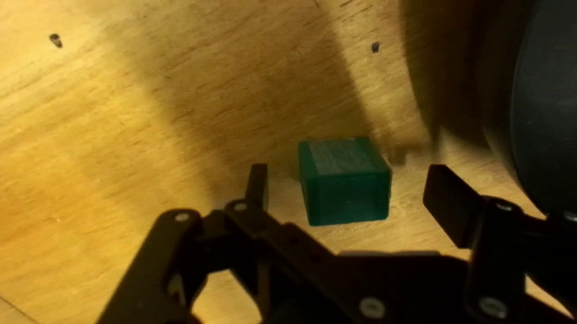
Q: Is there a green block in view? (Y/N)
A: Y
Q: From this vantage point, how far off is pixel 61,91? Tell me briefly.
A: In this image, the depth of pixel 61,91 is roughly 173 millimetres.
